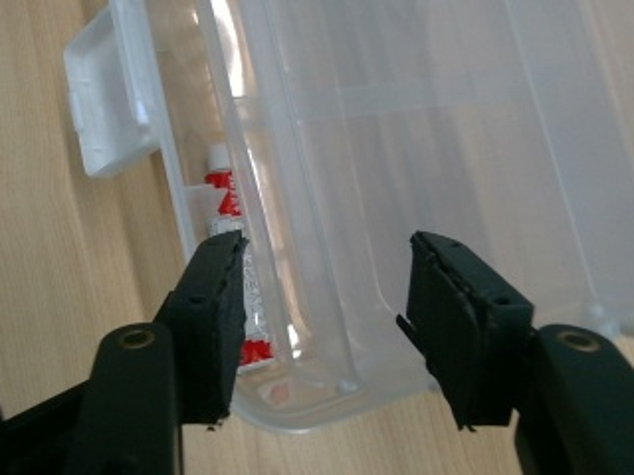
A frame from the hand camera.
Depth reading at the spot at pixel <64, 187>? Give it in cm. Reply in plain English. Its depth is about 23.9 centimeters.
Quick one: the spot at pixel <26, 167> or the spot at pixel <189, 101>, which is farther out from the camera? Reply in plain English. My answer is the spot at pixel <189, 101>.
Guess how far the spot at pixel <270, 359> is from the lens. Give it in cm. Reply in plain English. Maybe 25.3 centimeters.
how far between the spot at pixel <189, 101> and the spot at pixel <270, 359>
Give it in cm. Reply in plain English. Somewhere around 17.0 centimeters.
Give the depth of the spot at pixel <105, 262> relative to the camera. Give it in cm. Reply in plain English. Looks like 23.9 centimeters.
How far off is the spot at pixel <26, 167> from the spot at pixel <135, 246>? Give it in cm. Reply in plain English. They're about 7.5 centimeters apart.
